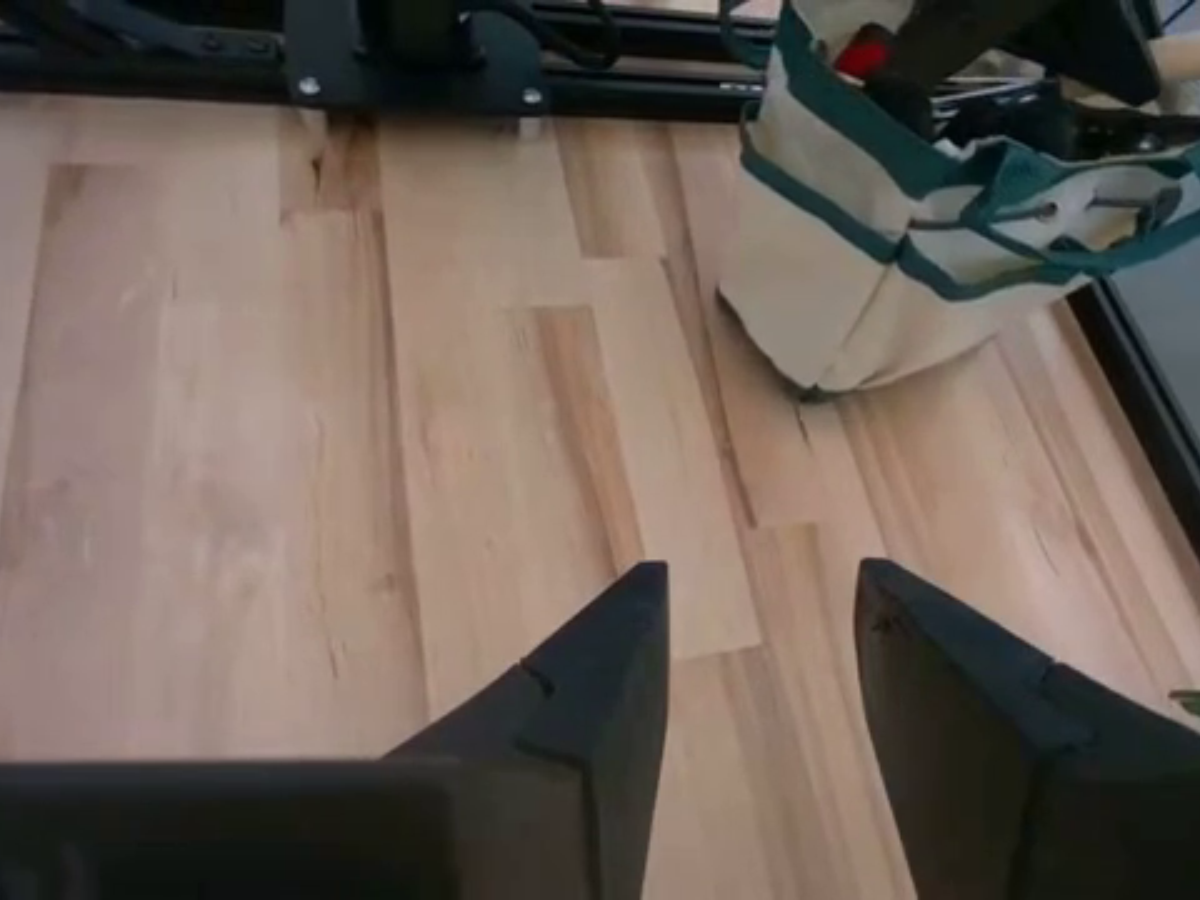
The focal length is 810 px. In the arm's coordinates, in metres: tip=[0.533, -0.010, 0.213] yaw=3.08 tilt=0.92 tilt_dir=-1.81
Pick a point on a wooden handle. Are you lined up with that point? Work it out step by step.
Wooden handle: pixel (1186, 63)
Spot straight below the gripper: (583, 805)
Offset right in the picture ≈ 0.185 m
Offset up in the picture ≈ 0.240 m
Picture right, in the arm's axes = (cos(yaw), sin(yaw)) = (cos(3.08), sin(3.08)) = (-0.998, 0.062)
Picture up, in the arm's axes = (-sin(yaw), cos(yaw)) = (-0.062, -0.998)
Move = offset right × picture right + offset up × picture up = 0.185 × (-0.998, 0.062) + 0.240 × (-0.062, -0.998) = (-0.200, -0.228) m
Target = tip + move = (0.533, -0.010) + (-0.200, -0.228) = (0.333, -0.238) m
Length of the move = √((-0.200)² + (-0.228)²) = 0.303 m
Lined up (within 0.02 m)? 0.303 ≥ 0.02, so no
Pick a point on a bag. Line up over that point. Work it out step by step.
Bag: pixel (908, 241)
Spot straight below the gripper: (583, 805)
Offset right in the picture ≈ 0.090 m
Offset up in the picture ≈ 0.178 m
Picture right, in the arm's axes = (cos(yaw), sin(yaw)) = (cos(3.08), sin(3.08)) = (-0.998, 0.062)
Picture up, in the arm's axes = (-sin(yaw), cos(yaw)) = (-0.062, -0.998)
Move = offset right × picture right + offset up × picture up = 0.090 × (-0.998, 0.062) + 0.178 × (-0.062, -0.998) = (-0.101, -0.172) m
Target = tip + move = (0.533, -0.010) + (-0.101, -0.172) = (0.432, -0.182) m
Length of the move = √((-0.101)² + (-0.172)²) = 0.199 m
Already lined up (within 0.02 m)? 0.199 ≥ 0.02, so no
